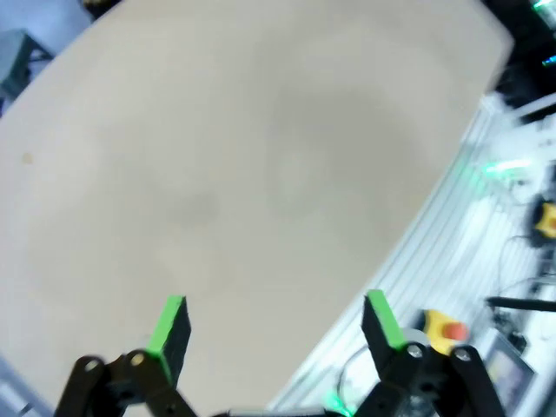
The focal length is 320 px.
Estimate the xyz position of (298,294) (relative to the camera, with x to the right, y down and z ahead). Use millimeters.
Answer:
(28, 108, 410)

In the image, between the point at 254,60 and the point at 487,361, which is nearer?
the point at 254,60

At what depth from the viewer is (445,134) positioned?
0.486 meters

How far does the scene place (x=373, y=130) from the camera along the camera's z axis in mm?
454

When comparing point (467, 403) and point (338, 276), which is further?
point (338, 276)

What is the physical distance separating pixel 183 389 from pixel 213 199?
25.9cm

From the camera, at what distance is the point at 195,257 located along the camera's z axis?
38.7 centimetres

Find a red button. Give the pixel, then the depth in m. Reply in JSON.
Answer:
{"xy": [445, 329], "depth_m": 0.526}

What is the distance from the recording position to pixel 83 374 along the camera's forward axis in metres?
0.080

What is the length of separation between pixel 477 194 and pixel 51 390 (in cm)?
93.0

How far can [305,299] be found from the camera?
411 millimetres

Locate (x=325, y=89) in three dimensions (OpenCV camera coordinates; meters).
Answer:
(0.072, -0.186, 0.444)

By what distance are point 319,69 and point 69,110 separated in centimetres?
37.8

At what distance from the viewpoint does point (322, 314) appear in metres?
0.414

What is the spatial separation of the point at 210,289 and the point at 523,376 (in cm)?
87.0

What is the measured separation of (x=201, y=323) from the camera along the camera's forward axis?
0.380m

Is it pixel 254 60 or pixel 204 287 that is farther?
pixel 254 60

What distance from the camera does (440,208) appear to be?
2.061 feet
